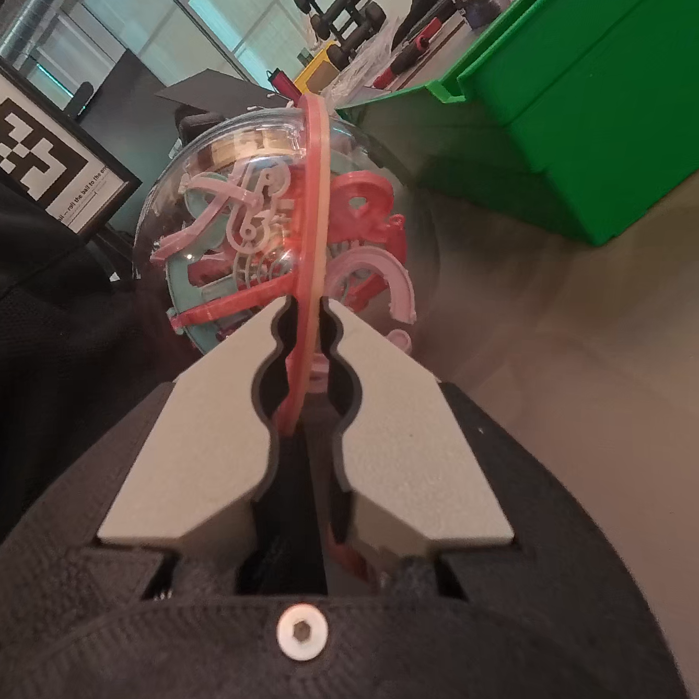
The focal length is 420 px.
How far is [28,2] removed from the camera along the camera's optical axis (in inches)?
128.12

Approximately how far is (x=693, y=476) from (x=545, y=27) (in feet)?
0.48

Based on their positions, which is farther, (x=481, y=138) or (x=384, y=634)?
(x=481, y=138)

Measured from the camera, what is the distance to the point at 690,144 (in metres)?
0.18

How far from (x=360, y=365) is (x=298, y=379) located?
4.8cm

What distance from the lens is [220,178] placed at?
0.524ft

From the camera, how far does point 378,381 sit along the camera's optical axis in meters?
0.10

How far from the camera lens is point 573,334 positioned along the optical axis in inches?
7.11

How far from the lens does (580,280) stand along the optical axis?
0.646 ft

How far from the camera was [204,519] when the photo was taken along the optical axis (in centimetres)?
6.4

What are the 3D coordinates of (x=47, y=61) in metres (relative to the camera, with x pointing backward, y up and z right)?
(-3.841, 2.857, -2.999)

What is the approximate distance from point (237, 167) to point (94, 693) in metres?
0.16

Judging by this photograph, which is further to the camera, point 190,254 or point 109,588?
point 190,254

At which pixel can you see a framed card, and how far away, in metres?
[34, 160], 0.695 metres

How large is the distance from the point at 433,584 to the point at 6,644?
0.179ft

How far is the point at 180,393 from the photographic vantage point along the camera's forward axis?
88mm

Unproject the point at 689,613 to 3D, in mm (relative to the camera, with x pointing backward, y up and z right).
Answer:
(-109, -62, 79)

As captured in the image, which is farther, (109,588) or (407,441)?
(407,441)
